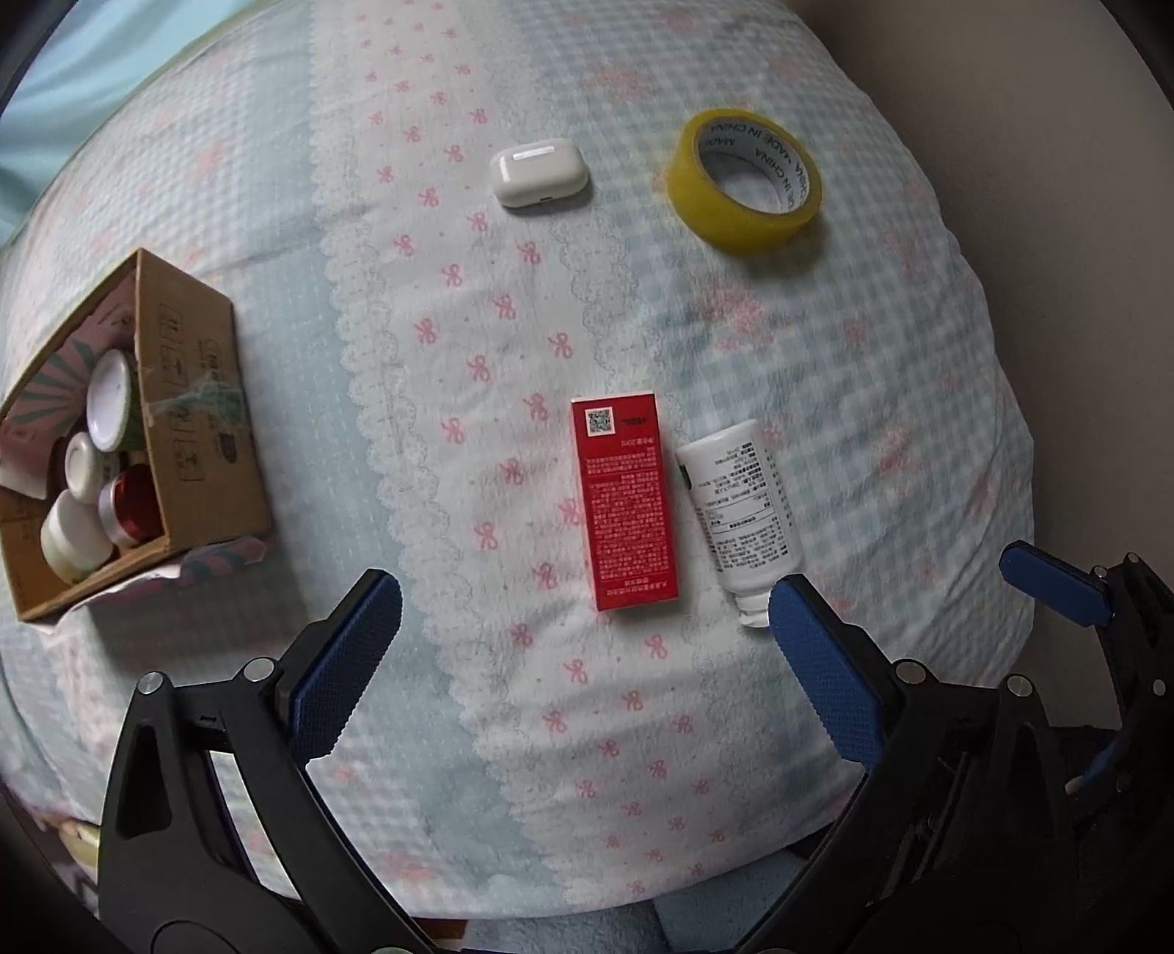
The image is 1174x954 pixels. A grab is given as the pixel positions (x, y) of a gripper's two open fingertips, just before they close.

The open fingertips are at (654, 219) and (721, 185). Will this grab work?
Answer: Yes

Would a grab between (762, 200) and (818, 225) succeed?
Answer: Yes

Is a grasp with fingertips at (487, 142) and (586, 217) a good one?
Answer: Yes

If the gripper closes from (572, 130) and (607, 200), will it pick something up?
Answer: No

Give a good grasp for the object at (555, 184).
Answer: [[527, 139], [549, 214]]

